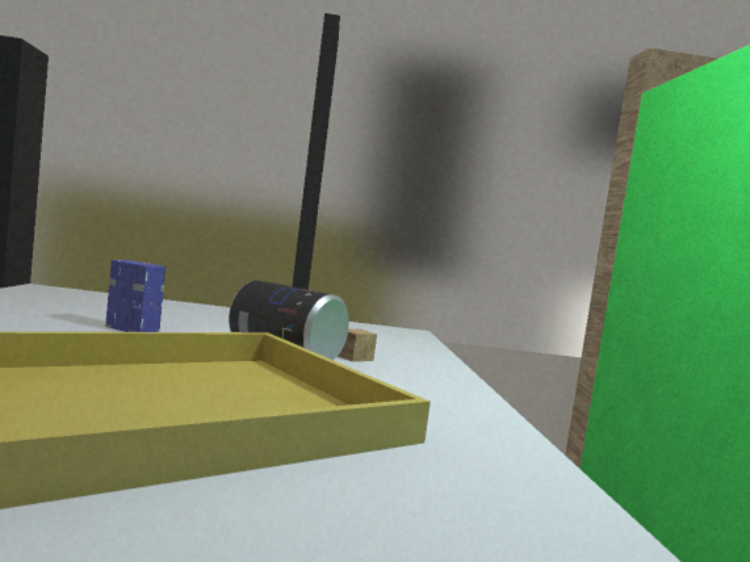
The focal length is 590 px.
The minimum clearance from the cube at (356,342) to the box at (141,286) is 19.9 cm.
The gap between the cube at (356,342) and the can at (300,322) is 1.4 cm.
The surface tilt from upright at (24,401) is 90°.
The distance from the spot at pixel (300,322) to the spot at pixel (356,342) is 9.2 cm.
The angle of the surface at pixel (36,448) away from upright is 0°.
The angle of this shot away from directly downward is 86°.
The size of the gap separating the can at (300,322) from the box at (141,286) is 8.8 cm.
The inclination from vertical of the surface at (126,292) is 0°.
